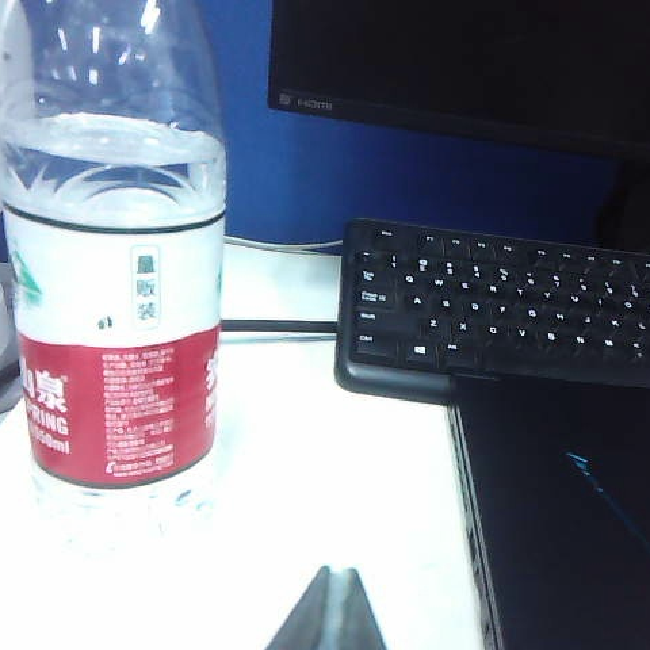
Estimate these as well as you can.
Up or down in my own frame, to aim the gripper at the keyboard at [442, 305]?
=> Down.
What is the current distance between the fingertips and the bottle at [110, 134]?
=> 5.2 inches.
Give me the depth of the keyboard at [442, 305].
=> 15.2 inches.
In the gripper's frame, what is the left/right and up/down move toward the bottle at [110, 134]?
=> Left by 2.7 inches, up by 1.7 inches.
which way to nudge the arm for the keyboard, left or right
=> Right.
